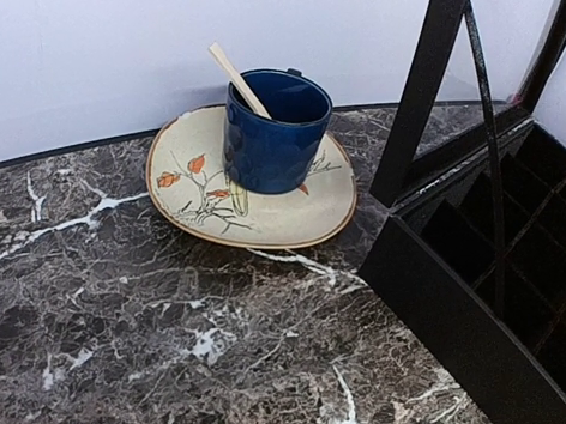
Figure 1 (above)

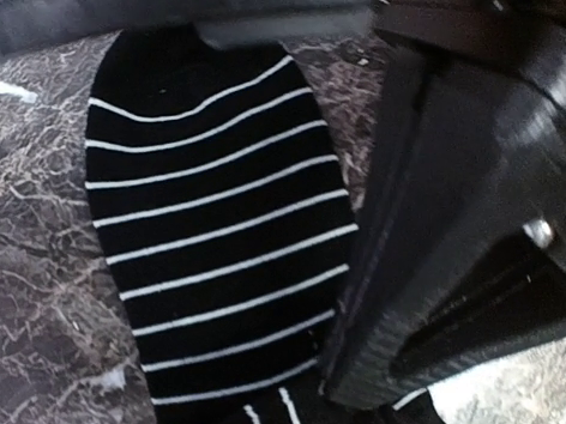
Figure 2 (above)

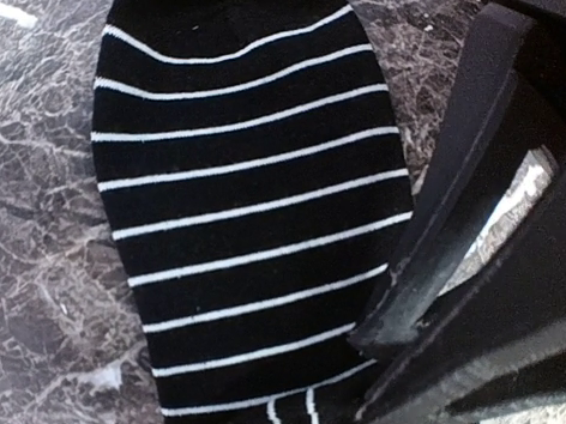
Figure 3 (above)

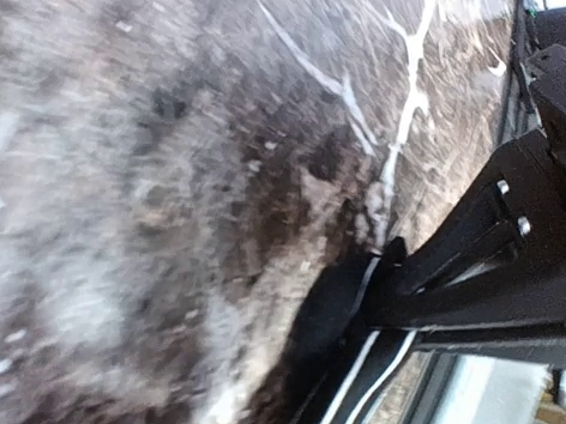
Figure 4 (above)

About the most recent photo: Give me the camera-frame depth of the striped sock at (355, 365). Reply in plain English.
Judging by eye, the striped sock at (355, 365) is 0.121 meters from the camera.
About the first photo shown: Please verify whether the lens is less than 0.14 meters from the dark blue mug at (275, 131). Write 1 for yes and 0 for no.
0
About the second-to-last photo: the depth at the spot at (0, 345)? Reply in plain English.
The estimated depth of the spot at (0, 345) from the camera is 0.085 meters.
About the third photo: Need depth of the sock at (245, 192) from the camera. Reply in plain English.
The z-distance from the camera to the sock at (245, 192) is 0.099 meters.
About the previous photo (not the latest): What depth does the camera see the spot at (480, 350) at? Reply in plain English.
The z-distance from the camera to the spot at (480, 350) is 0.049 meters.
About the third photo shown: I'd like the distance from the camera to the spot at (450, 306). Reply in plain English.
The spot at (450, 306) sits 0.056 meters from the camera.
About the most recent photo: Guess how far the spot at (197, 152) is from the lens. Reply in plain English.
Judging by eye, the spot at (197, 152) is 0.102 meters from the camera.
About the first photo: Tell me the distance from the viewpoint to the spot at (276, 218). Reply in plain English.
The depth of the spot at (276, 218) is 0.362 meters.
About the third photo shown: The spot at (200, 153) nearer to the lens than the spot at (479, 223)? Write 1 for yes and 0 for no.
0
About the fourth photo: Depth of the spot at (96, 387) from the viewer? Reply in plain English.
The camera is separated from the spot at (96, 387) by 0.083 meters.
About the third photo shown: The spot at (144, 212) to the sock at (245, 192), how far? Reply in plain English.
The 3D distance between the spot at (144, 212) and the sock at (245, 192) comes to 0.025 meters.
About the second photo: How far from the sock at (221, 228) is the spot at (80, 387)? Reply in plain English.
The 3D distance between the spot at (80, 387) and the sock at (221, 228) comes to 0.067 meters.
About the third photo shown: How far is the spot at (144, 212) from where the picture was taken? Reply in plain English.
Seen from the camera, the spot at (144, 212) lies at a depth of 0.093 meters.
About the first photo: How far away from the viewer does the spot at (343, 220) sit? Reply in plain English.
The spot at (343, 220) is at a depth of 0.353 meters.
